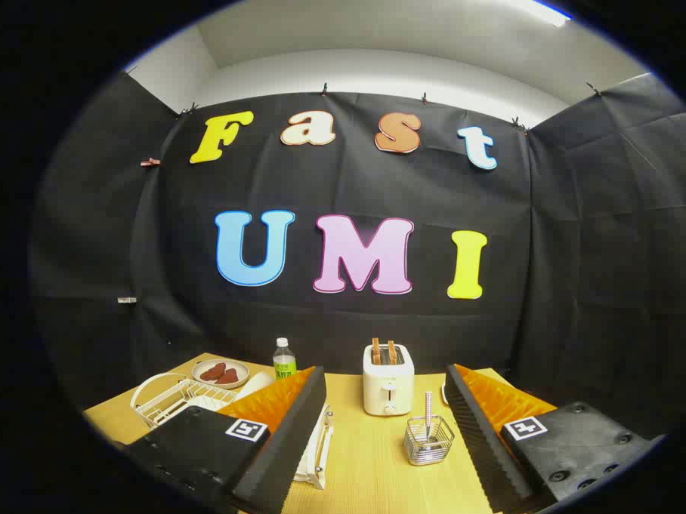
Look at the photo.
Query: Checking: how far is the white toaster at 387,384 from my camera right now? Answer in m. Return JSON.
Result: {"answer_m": 0.479}
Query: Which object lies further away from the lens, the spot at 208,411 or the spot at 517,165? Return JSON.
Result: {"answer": "spot at 517,165"}
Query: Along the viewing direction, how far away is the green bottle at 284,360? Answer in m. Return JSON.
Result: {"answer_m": 0.581}
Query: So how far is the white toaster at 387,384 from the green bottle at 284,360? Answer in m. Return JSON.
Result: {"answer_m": 0.273}
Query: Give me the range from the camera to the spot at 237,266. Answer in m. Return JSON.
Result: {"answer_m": 0.886}
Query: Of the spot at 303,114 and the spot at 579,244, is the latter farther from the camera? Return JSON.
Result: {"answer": false}
